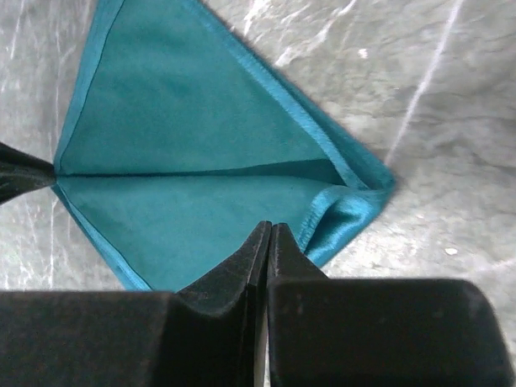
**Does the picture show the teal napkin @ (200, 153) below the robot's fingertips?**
no

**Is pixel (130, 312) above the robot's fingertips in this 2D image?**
no

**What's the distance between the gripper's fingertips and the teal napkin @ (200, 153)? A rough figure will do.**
119mm

